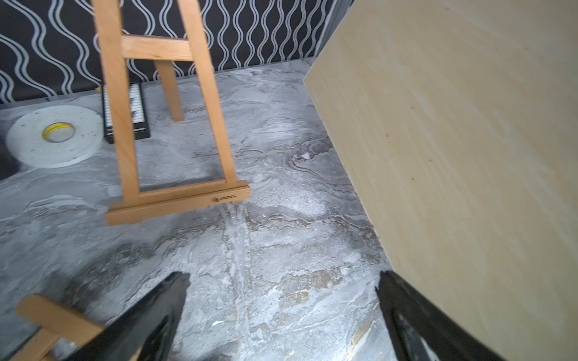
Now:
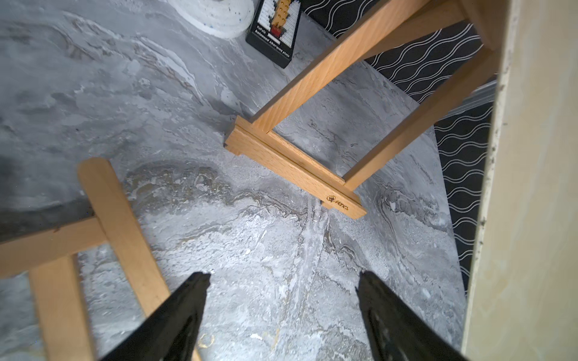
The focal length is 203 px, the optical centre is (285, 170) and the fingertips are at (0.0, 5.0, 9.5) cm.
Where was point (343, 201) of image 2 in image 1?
[227, 194]
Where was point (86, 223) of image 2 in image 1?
[38, 334]
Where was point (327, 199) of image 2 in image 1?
[214, 202]
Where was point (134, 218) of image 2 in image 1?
[78, 313]
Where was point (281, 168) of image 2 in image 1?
[173, 207]
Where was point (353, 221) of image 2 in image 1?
[270, 193]
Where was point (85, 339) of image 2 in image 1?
out of view
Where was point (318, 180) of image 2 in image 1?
[195, 196]
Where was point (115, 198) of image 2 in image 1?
[55, 310]
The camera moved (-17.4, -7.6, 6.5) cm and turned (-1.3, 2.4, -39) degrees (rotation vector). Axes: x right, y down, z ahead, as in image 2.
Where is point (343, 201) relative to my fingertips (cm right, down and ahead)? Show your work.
Same point in image 1: (227, 194)
Lens distortion: small
Without the rotation = (227, 194) rotated by (1.3, -2.4, 39) degrees = (218, 145)
Shift in x = 218 - 343 = -125 px
Pixels from centre = 218 - 285 = -67 px
Depth = (focal length · move right - pixels from centre · move ahead) / shift = (203 · (-17.4) - (-67) · 6.5) / (-125) = (-3532.2 - (-435.5)) / (-125) = -3096.7 / (-125) = 24.8 cm
Right of the camera ≈ 7.1 cm
Down from the camera ≈ 3.5 cm
Offset = (right, down, depth) - fingertips = (7.1, 3.5, 24.8) - (0.0, 5.0, 9.5) = (7.1, -1.5, 15.3) cm
Would the fingertips close on that exact spot? no
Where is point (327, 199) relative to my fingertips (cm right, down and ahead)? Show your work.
Same point in image 1: (214, 202)
Lens distortion: small
Without the rotation = (214, 202) rotated by (1.3, -2.4, 39) degrees = (202, 143)
Shift in x = 202 - 327 = -125 px
Pixels from centre = 202 - 285 = -83 px
Depth = (focal length · move right - pixels from centre · move ahead) / shift = (203 · (-17.4) - (-83) · 6.5) / (-125) = (-3532.2 - (-539.5)) / (-125) = -2992.7 / (-125) = 23.9 cm
Right of the camera ≈ 5.0 cm
Down from the camera ≈ 3.2 cm
Offset = (right, down, depth) - fingertips = (5.0, 3.2, 23.9) - (0.0, 5.0, 9.5) = (5.0, -1.8, 14.4) cm
Would the fingertips close on that exact spot? no
